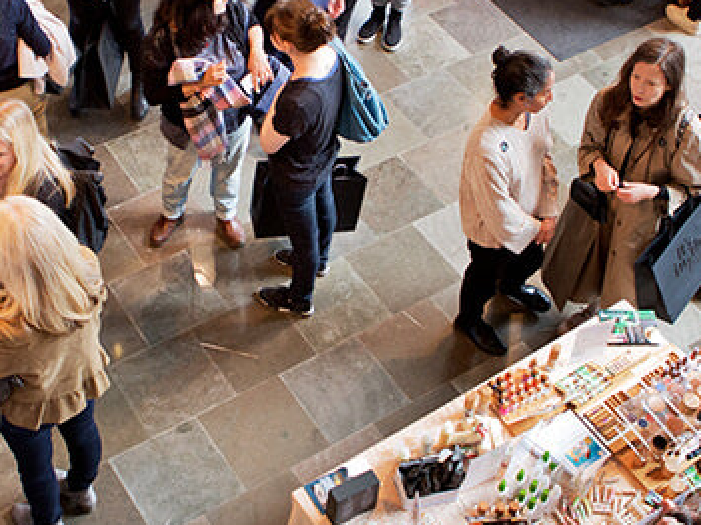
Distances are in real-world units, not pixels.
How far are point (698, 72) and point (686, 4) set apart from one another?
1.64 feet

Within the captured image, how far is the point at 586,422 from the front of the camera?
12.2 ft

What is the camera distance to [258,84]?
4.56 meters

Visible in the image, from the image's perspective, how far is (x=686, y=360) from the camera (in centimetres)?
390

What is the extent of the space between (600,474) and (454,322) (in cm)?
148

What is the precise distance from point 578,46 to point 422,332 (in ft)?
7.32

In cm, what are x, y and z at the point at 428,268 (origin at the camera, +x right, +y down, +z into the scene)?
(34, 2, 525)

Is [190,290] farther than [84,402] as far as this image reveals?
Yes

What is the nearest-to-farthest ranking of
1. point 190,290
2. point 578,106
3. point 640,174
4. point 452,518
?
point 452,518, point 640,174, point 190,290, point 578,106

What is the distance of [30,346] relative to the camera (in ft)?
10.5

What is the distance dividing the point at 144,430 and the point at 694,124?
230 cm

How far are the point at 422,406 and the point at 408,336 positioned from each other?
0.35 metres

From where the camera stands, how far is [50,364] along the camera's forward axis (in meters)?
3.29

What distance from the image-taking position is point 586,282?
454cm

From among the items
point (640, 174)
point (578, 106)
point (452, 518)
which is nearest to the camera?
point (452, 518)

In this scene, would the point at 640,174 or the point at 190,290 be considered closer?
the point at 640,174

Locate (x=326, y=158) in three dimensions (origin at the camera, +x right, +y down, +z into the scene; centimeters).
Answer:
(-9, -39, 437)

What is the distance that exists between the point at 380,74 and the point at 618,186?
2.21 meters

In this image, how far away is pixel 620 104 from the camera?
162 inches

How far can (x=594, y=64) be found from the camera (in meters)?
6.29

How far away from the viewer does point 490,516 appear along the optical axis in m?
3.44

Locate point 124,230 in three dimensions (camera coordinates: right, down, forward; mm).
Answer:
(-1012, -144, 5232)
